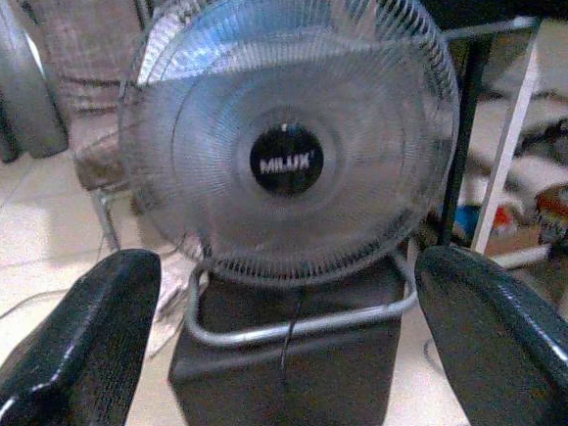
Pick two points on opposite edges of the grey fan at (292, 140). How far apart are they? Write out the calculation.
Real size ≈ 42.0 cm
Edge pixels: (121, 140), (453, 140)
Size in pixels = 453 - 121 = 332 px
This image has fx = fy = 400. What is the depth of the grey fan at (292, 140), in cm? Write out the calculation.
Distance from the camera = focal length · real size / size in pixels = 400 · 42.0 / 332 = 50.6 cm
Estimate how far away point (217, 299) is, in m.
0.696
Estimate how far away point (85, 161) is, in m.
1.103
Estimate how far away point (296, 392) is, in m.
0.664
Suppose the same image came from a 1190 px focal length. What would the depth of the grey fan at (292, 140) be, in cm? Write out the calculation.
Distance from the camera = focal length · real size / size in pixels = 1190 · 42.0 / 332 = 150.5 cm
